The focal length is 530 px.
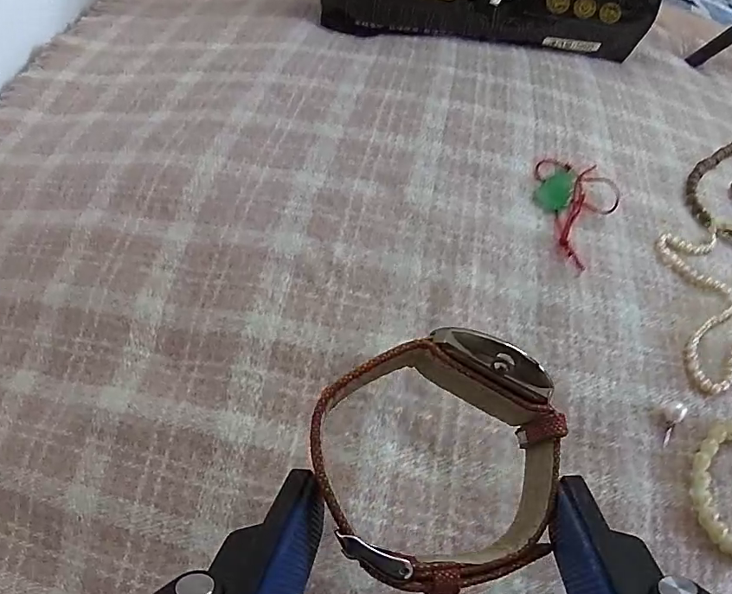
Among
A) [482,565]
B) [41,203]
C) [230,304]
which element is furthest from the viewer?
[41,203]

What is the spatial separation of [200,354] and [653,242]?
21.3 centimetres

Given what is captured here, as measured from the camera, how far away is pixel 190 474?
0.539 ft

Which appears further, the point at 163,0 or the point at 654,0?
the point at 163,0

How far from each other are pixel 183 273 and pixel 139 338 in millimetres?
32

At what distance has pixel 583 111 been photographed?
296 mm

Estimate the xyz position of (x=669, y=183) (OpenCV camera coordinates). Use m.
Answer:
(0.170, -0.069, 0.265)

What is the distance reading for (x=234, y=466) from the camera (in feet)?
0.55

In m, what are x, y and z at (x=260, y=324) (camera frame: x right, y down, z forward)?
(-0.039, 0.010, 0.196)

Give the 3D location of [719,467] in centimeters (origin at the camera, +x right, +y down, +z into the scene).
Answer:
(13.9, 6.6, 17.0)

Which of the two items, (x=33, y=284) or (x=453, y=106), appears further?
(x=453, y=106)

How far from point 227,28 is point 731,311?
352 mm

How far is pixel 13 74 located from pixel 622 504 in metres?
0.45

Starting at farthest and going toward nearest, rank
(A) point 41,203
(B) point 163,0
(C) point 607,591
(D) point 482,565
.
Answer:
(B) point 163,0 > (A) point 41,203 > (D) point 482,565 > (C) point 607,591

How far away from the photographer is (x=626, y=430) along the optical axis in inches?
7.04

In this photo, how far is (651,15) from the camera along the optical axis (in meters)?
0.31

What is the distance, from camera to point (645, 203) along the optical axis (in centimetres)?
25.3

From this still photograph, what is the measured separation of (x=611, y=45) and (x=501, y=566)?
1.224 feet

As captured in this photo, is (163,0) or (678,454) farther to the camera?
(163,0)

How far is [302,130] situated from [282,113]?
0.02m

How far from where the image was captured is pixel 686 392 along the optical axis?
0.19m

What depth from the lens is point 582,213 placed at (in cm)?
24.3

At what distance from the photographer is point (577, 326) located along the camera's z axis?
0.20m
